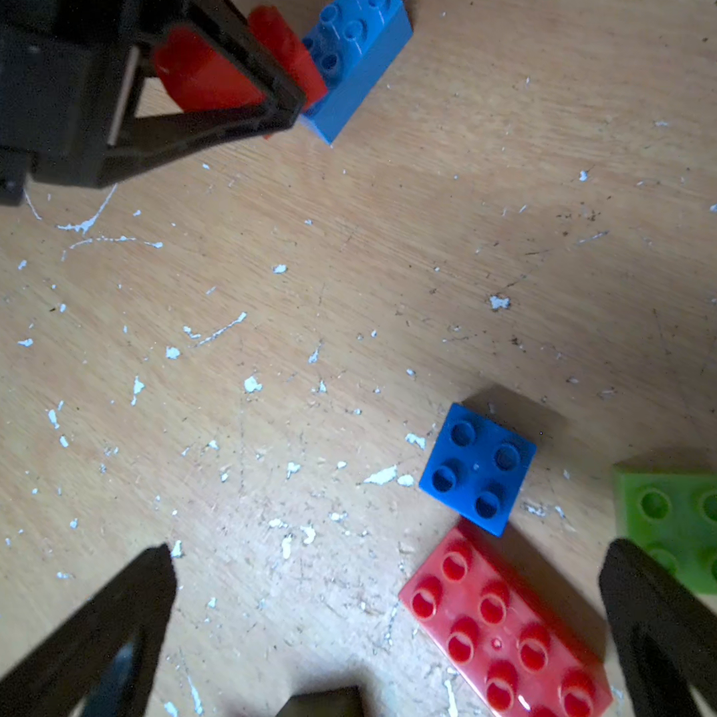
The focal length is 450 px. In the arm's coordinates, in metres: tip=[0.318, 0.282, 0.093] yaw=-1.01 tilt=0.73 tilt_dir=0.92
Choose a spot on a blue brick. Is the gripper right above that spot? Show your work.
Blue brick: at (477, 468)
Where the gripper would land: (433, 509)
Gap right in the image ≈ 0.015 m
Gap up in the image ≈ 0.013 m
Image right, in the arm's axes = (cos(yaw), sin(yaw)) = (cos(-1.01), sin(-1.01)) = (0.532, -0.847)
Image up, in the arm's axes = (-sin(yaw), cos(yaw)) = (0.847, 0.532)
Move = gap right × image right + gap up × image up = 0.015 × (0.532, -0.847) + 0.013 × (0.847, 0.532) = (0.019, -0.006) m
Goal = tip + move = (0.318, 0.282) + (0.019, -0.006) = (0.337, 0.276) m
Distance to move = √(0.019² + (-0.006)²) = 0.01992 m
Lined up (within 0.02 m)? 0.01992 < 0.02, so yes
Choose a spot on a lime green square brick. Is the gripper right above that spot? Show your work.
Lime green square brick: at (677, 509)
Where the gripper would land: (433, 509)
Gap right in the image ≈ 0.075 m
Gap up in the image ≈ 0.004 m
Image right, in the arm's axes = (cos(yaw), sin(yaw)) = (cos(-1.01), sin(-1.01)) = (0.532, -0.847)
Image up, in the arm's axes = (-sin(yaw), cos(yaw)) = (0.847, 0.532)
Move = gap right × image right + gap up × image up = 0.075 × (0.532, -0.847) + 0.004 × (0.847, 0.532) = (0.043, -0.061) m
Goal = tip + move = (0.318, 0.282) + (0.043, -0.061) = (0.361, 0.221) m
Distance to move = √(0.043² + (-0.061)²) = 0.075 m
Lined up (within 0.02 m)? 0.075 ≥ 0.02, so no
